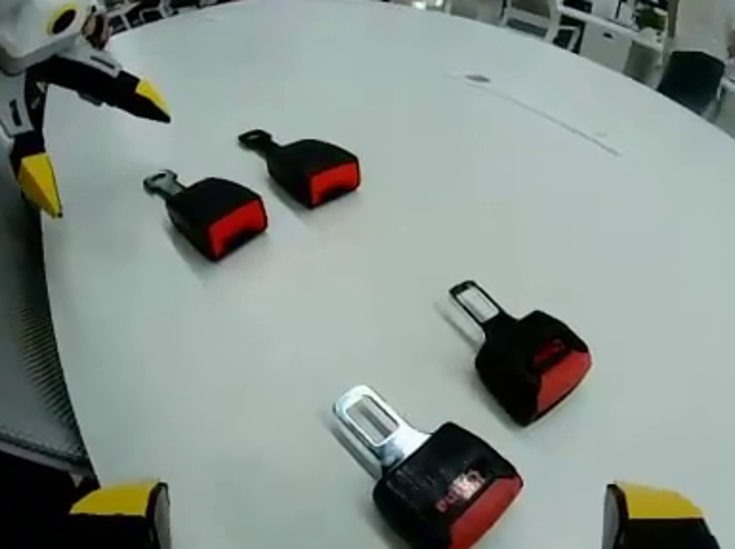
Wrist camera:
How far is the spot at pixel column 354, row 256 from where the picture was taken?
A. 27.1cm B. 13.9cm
A. 27.1cm
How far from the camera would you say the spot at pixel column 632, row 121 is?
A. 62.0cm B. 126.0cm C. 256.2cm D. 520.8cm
A. 62.0cm
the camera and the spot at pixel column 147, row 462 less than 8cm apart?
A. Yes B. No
B. No
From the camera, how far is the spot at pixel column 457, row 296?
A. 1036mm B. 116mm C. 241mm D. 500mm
C. 241mm
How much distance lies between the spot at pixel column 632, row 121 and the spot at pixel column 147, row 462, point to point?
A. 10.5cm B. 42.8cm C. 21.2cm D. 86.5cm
D. 86.5cm
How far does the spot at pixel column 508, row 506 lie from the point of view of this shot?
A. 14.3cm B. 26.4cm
A. 14.3cm
